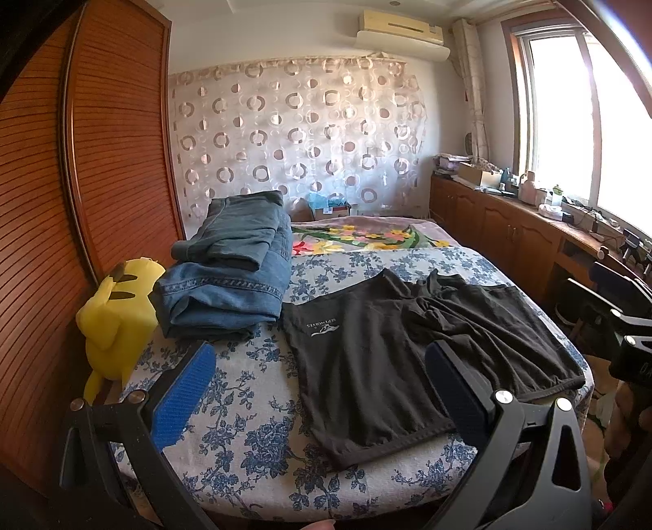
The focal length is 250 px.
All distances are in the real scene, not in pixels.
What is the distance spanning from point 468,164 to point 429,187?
1.679 feet

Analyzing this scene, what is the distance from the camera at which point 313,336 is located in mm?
329

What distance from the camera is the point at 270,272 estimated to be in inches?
13.22

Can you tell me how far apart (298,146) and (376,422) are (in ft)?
6.86

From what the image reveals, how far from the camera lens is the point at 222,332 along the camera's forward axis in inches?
11.99

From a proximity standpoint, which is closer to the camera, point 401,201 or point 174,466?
point 174,466

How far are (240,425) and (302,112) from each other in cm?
214.2

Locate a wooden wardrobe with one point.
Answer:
(81, 163)

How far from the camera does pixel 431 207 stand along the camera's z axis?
7.174 ft

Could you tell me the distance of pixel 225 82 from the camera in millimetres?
1539

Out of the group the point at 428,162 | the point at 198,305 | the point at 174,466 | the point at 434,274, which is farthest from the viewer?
the point at 428,162

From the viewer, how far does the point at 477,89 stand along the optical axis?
1408mm

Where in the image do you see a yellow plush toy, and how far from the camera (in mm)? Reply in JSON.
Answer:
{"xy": [118, 318], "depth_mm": 476}

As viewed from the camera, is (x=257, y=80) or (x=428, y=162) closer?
(x=257, y=80)

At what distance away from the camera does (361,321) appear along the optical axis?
1.130 ft

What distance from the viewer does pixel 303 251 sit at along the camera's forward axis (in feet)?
4.00

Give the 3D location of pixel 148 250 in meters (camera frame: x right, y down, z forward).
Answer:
(-0.742, -0.106, 0.914)

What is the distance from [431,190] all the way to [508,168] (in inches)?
31.95

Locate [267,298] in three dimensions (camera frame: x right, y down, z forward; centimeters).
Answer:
(-6.6, 2.9, 31.2)
